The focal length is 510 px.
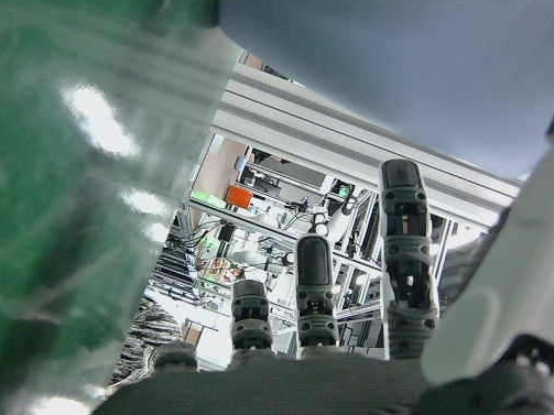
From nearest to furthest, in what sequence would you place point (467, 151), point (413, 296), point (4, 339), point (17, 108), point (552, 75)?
1. point (17, 108)
2. point (4, 339)
3. point (552, 75)
4. point (467, 151)
5. point (413, 296)

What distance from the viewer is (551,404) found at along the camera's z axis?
61 millimetres

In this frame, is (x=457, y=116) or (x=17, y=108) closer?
(x=17, y=108)

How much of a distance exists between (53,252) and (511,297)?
7.6 centimetres

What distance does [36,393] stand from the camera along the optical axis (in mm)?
114

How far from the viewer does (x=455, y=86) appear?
138 millimetres

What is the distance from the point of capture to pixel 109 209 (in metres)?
0.120

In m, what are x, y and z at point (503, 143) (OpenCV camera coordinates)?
(0.065, -0.018, 0.147)

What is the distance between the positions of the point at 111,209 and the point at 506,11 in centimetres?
10.5

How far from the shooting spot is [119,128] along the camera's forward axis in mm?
104

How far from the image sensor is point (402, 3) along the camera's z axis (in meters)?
0.128

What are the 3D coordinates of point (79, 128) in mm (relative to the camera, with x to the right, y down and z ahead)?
(-32, -13, 83)

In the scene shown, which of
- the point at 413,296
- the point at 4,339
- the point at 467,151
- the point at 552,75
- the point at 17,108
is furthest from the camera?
the point at 413,296

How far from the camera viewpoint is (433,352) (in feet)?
0.231

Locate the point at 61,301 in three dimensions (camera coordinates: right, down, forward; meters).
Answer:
(-0.046, 0.020, 0.108)

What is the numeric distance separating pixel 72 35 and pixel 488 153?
0.124 m

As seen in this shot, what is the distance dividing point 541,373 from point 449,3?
0.094m

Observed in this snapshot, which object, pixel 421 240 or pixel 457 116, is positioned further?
pixel 421 240

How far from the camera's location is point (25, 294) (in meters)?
0.087

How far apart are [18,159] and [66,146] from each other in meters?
0.014

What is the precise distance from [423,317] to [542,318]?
11.0 cm

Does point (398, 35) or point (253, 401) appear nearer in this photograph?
point (253, 401)

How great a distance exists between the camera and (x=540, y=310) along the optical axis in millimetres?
63
